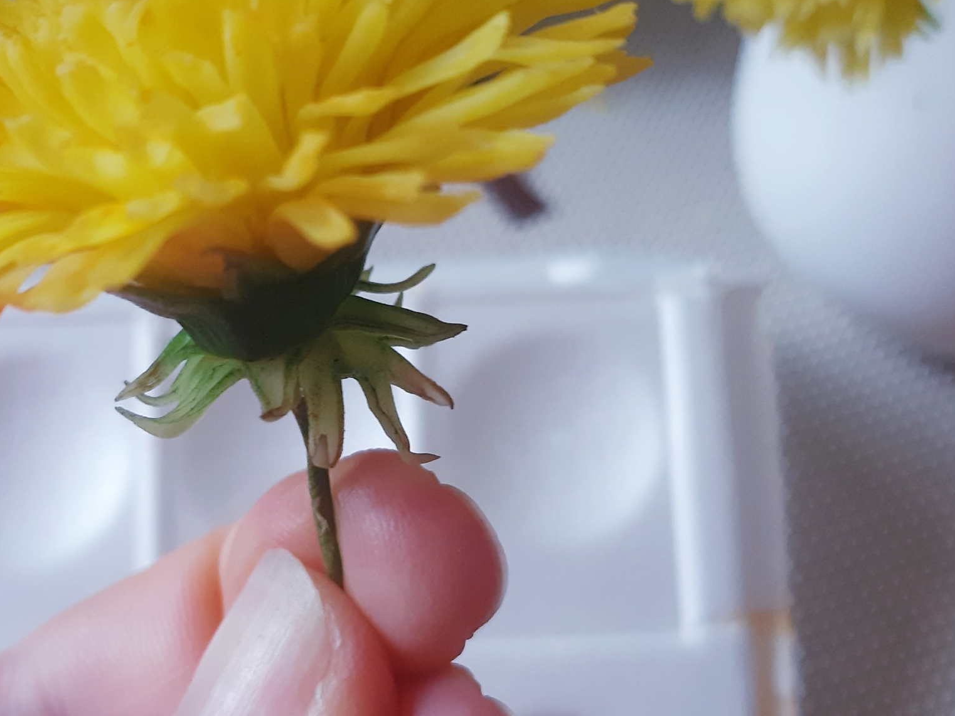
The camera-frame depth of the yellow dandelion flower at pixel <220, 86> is 0.102 metres.
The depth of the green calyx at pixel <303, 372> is 0.111 metres.
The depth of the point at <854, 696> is 0.166 metres.
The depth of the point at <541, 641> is 0.165 metres.
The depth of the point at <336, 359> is 0.113 metres.
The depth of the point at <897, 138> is 0.159 metres.
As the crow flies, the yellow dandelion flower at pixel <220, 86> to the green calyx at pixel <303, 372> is 0.018 metres.
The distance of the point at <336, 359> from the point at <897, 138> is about 0.066 metres.
